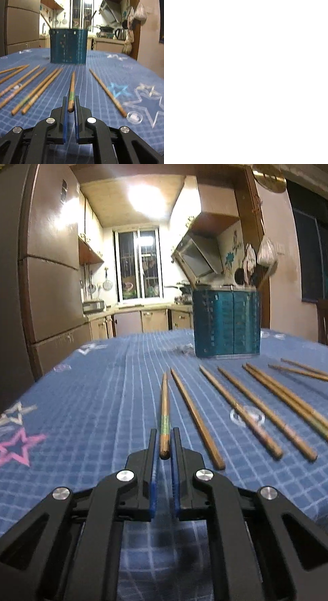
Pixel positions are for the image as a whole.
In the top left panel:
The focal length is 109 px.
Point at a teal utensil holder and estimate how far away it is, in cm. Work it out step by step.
Location: (68, 45)
Endpoints: (50, 45), (86, 47)
Span in pixels = sqrt((86 - 50)^2 + (47 - 45)^2) = 36 px
True span ≈ 14.4 cm
Depth = focal length * true span / span in pixels = 109 * 14.4 / 36 = 43.6 cm
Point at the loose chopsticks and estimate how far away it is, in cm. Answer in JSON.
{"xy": [23, 86], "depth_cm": 23.5}
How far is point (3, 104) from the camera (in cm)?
16.3
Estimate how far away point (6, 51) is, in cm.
83.9
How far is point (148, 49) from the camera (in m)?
1.208
